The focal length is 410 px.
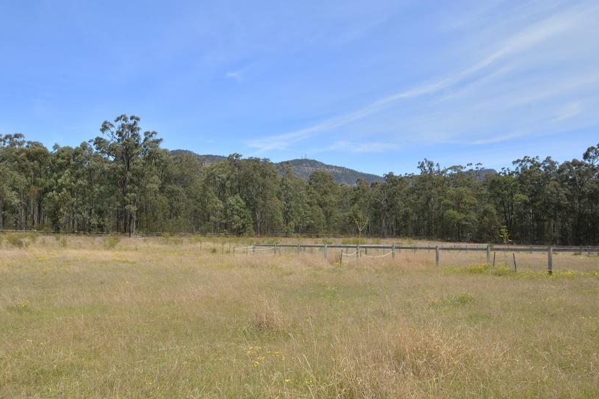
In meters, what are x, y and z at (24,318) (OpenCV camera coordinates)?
(-5.78, 2.49, 8.21)

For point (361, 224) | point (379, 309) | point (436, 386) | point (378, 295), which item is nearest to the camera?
point (436, 386)

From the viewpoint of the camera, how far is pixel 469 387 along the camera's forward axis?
178 inches

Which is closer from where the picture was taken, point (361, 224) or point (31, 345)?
point (31, 345)

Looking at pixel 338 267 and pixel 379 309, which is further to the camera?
pixel 338 267

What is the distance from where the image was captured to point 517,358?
5.35m

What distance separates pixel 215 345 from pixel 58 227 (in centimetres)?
7125

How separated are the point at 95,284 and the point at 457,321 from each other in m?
11.2

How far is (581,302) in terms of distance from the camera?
10.2 m

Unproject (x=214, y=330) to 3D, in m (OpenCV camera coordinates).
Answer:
(-1.60, 2.45, 7.49)

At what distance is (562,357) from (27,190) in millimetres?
76821

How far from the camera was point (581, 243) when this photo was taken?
65.7 m

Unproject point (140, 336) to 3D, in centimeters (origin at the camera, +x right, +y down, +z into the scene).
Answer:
(-275, 238, 688)

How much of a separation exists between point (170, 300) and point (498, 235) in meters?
74.7

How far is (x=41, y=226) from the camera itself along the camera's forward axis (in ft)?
224

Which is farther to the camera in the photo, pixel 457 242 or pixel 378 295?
pixel 457 242

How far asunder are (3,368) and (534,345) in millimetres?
7524

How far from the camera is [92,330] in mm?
7170

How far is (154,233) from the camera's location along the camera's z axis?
208 feet

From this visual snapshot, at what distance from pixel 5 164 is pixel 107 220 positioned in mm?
19327

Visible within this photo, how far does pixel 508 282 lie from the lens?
1484cm

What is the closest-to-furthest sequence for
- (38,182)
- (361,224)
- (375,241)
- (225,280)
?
1. (225,280)
2. (375,241)
3. (38,182)
4. (361,224)

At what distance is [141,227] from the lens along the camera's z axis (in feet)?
234
